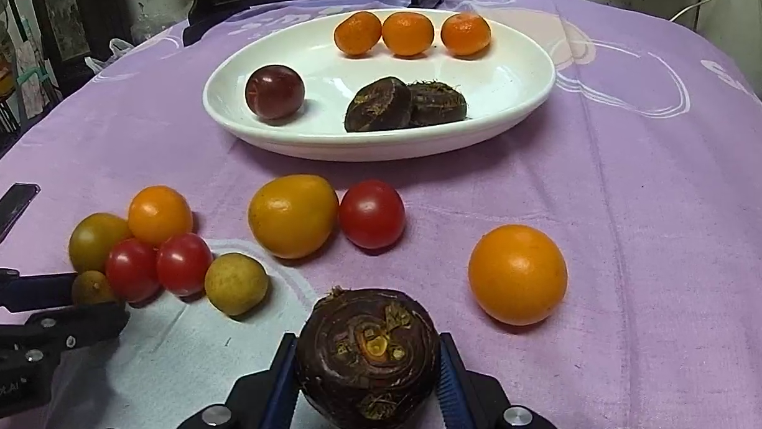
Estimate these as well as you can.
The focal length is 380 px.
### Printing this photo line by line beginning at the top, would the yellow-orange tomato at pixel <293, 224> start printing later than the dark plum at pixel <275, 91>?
Yes.

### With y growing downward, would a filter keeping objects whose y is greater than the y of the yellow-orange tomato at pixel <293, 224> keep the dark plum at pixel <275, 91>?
No.

